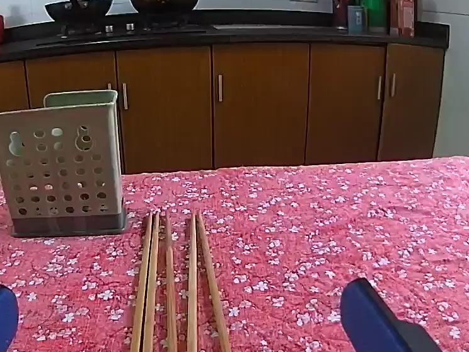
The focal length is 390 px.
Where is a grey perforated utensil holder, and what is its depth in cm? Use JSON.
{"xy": [60, 152], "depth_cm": 37.3}
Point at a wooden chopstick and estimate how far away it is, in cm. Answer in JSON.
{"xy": [147, 222], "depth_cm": 42.6}
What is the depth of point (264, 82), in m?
1.557
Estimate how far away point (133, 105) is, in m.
1.561
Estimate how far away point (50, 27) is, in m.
1.934
